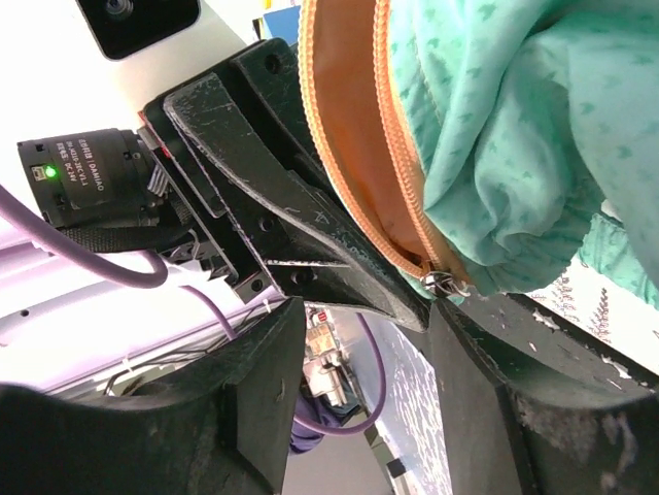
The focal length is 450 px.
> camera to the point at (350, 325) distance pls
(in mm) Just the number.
699
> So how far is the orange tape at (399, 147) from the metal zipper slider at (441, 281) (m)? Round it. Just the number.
0.04
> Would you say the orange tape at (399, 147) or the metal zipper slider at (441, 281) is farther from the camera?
metal zipper slider
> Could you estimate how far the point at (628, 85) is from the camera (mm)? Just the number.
66
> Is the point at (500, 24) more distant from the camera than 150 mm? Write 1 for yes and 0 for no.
0
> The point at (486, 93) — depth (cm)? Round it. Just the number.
9
